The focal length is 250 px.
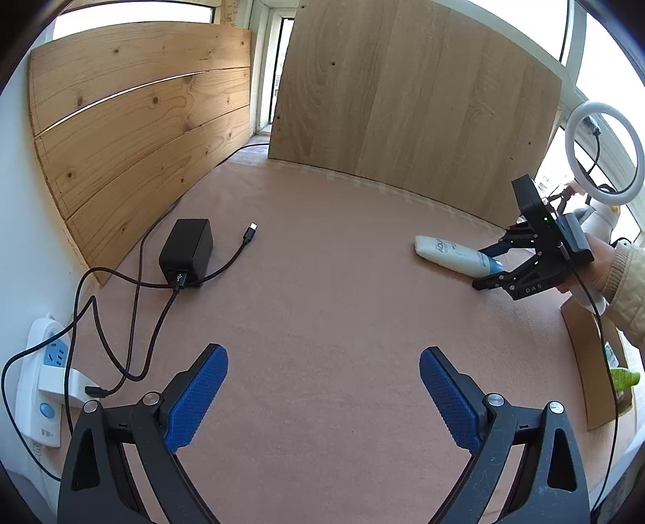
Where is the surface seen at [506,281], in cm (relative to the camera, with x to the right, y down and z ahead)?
(25.2, 1.0, 27.2)

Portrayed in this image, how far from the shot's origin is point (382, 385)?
0.214 meters

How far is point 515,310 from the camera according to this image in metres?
0.307

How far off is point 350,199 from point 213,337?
313mm

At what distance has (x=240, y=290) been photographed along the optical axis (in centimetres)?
25.8

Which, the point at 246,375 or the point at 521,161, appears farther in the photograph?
the point at 521,161

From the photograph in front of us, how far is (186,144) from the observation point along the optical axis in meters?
0.320

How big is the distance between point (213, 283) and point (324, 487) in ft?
0.757

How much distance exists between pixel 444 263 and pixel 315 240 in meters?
0.184

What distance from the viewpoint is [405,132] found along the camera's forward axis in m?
0.412

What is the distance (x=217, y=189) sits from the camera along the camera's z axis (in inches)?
14.90

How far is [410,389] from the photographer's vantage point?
0.212 m

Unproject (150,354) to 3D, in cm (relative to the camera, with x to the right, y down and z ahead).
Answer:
(-16.3, 7.6, 18.5)

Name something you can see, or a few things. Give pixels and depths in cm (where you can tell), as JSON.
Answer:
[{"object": "cardboard box", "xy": [593, 363]}, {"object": "ring light", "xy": [601, 153]}, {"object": "white power strip", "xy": [40, 387]}, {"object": "tube", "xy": [456, 254], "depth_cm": 32.3}, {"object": "black charger", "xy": [186, 252], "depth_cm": 22.2}]

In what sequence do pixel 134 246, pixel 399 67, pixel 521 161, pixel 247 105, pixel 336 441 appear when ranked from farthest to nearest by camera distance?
pixel 247 105
pixel 521 161
pixel 399 67
pixel 134 246
pixel 336 441

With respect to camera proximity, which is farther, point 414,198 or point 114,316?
point 414,198

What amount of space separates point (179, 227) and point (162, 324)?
108mm

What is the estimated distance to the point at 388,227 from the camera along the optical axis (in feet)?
1.238
